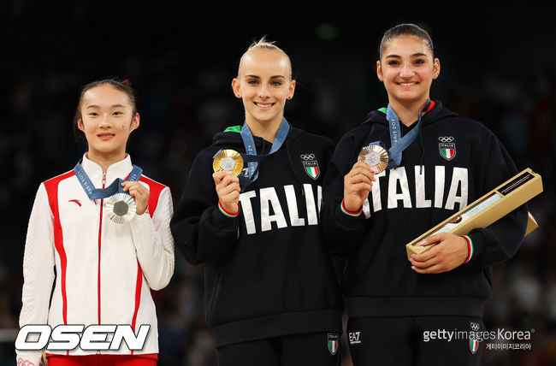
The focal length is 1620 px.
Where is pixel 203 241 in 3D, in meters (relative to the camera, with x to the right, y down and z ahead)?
(-0.30, 0.23, 6.48)

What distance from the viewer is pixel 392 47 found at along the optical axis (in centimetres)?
683

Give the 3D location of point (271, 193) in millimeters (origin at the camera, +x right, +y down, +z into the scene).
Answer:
(-26, 44, 6695)

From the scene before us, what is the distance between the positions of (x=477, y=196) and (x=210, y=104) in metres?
12.5

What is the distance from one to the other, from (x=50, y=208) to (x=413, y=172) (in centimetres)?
149

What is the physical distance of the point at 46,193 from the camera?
6.70 metres

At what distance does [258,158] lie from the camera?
6.73m

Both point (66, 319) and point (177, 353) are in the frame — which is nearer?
point (66, 319)

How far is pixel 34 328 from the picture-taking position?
6.43m

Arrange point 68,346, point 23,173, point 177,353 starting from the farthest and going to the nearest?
point 23,173, point 177,353, point 68,346

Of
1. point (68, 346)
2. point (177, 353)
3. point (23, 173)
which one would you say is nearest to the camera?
point (68, 346)

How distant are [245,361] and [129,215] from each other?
0.73m

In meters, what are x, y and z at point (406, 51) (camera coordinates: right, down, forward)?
(0.54, -0.55, 6.79)

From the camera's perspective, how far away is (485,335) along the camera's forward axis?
21.6 ft

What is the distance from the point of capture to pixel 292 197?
6.68m

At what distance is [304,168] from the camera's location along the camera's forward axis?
6.86m

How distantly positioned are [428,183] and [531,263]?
952 centimetres

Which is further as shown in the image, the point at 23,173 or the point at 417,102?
the point at 23,173

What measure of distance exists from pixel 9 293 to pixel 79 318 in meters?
8.65

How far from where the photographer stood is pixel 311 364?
6.31m

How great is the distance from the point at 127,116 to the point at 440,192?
4.47ft

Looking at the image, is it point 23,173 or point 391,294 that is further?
point 23,173

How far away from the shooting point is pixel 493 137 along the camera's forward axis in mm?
6809
